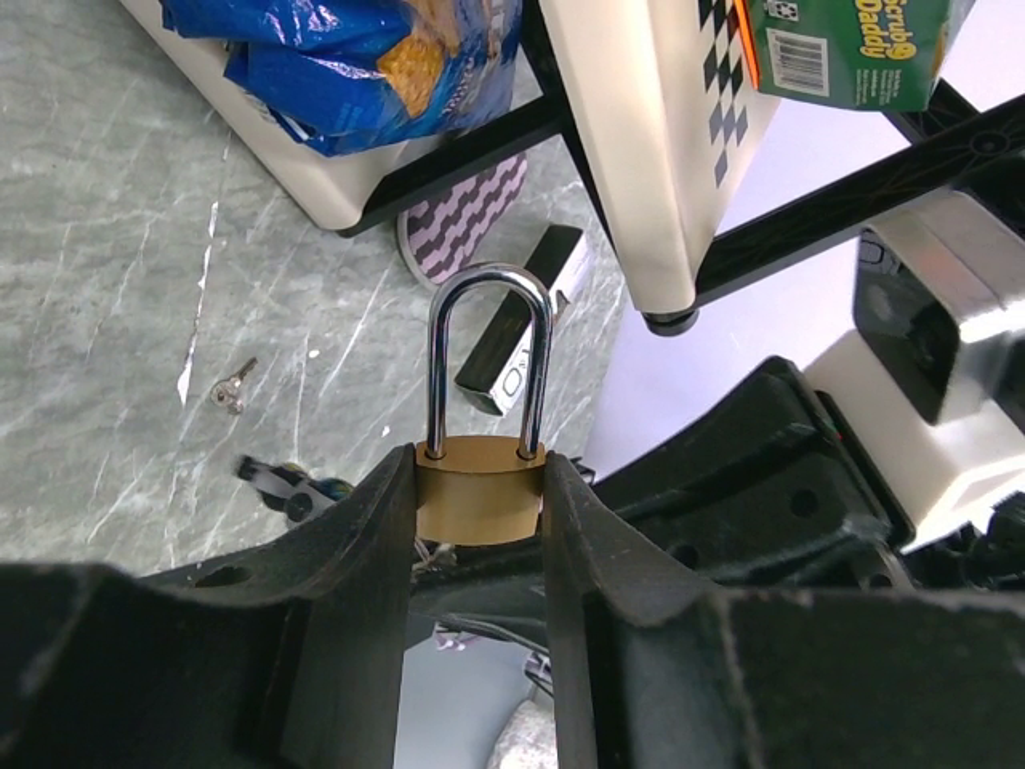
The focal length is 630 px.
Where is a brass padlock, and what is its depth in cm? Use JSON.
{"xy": [478, 481], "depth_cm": 14.4}
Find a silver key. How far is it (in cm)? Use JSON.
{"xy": [226, 393], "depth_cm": 36.1}
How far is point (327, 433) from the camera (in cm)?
44.0
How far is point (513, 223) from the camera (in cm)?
55.4
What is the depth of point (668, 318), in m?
0.28
